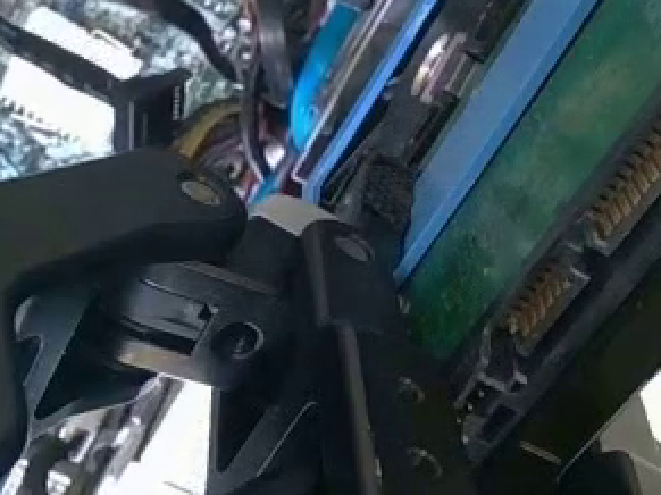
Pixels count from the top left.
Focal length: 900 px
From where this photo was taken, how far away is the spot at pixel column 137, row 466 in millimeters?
Close to 272 mm.
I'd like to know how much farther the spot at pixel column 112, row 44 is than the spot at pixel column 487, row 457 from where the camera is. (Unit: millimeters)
Estimated 252 mm.
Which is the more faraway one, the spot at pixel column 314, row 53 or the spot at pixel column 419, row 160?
The farther one is the spot at pixel column 314, row 53.
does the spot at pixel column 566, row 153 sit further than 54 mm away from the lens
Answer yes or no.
Yes.
